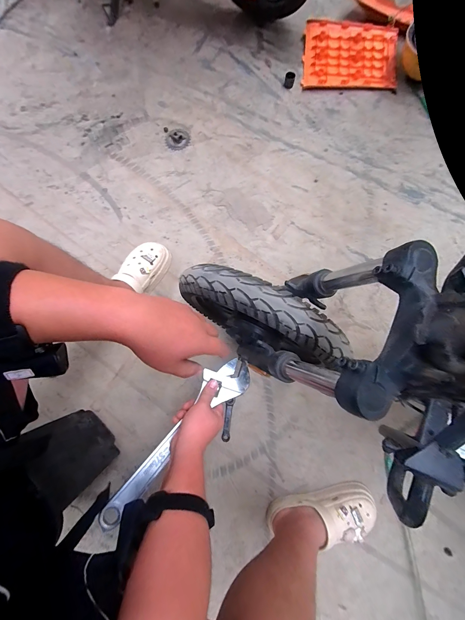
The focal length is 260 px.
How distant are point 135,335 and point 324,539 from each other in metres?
0.63

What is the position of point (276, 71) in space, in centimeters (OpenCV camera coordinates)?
(15.9, -85.4, 92.0)

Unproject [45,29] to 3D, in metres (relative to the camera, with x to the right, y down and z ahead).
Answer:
(-0.700, -1.052, 0.961)

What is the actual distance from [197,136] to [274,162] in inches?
11.13

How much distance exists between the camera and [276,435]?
0.71m

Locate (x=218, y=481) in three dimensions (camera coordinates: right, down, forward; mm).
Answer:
(-38, 458, 686)

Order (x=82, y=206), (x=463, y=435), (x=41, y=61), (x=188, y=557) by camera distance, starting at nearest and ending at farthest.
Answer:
(x=463, y=435) < (x=188, y=557) < (x=82, y=206) < (x=41, y=61)

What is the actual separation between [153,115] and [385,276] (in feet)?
3.33

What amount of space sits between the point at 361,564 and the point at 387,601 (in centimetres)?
8.9

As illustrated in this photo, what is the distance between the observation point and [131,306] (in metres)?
0.27

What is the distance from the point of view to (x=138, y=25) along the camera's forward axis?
97.2cm

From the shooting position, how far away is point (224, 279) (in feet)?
1.32

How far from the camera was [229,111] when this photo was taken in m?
0.91

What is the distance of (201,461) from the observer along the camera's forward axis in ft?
1.31

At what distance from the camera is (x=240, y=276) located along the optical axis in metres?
0.40

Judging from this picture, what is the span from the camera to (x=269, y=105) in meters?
0.90

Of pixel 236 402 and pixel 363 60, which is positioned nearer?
pixel 236 402

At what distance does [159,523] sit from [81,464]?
1.163ft

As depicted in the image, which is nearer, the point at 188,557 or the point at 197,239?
the point at 188,557

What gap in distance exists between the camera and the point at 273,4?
895mm

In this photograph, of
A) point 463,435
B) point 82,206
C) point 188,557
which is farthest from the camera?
point 82,206

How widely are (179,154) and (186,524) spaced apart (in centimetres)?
98.2

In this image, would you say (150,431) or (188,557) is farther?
(150,431)
